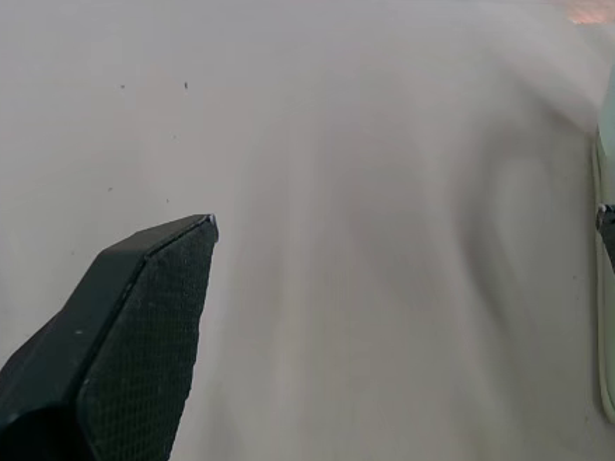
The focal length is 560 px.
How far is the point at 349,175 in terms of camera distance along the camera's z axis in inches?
9.82

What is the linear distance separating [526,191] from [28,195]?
0.762ft

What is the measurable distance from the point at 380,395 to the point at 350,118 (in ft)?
0.483

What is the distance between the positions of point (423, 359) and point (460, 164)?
12.4cm

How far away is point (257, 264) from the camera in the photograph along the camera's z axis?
7.90 inches

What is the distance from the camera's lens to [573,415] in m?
0.203

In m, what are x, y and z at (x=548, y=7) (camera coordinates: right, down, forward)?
(0.237, -0.220, 0.512)

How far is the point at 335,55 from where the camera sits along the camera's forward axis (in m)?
0.314

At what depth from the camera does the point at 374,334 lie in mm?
198

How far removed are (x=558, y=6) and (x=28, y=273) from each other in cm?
54.4

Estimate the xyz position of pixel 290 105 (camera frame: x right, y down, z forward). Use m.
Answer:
(-0.008, -0.061, 0.269)

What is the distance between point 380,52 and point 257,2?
7.9 centimetres

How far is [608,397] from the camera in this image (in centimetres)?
21.4

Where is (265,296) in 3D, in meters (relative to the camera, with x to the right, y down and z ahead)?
(-0.014, 0.022, 0.193)

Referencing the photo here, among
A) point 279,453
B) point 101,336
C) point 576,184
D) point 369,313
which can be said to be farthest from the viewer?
point 576,184

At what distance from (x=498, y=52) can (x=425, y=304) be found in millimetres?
256

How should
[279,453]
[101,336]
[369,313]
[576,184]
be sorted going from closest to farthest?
[101,336]
[279,453]
[369,313]
[576,184]

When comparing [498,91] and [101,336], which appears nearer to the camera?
[101,336]

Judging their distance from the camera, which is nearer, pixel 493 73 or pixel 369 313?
pixel 369 313

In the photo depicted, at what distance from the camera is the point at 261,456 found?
157mm

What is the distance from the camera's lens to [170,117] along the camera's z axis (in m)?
0.236

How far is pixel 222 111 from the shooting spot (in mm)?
250

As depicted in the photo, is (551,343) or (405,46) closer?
(551,343)
